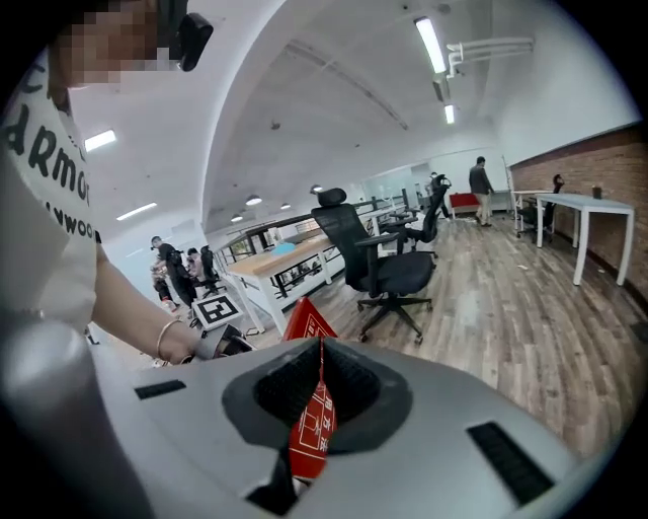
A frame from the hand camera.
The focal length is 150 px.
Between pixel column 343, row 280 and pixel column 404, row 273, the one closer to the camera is pixel column 404, row 273.
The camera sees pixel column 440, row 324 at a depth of 0.92 m.
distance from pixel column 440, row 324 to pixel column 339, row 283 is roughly 1.35 m
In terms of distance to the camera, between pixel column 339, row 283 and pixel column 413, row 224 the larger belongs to pixel column 339, row 283.
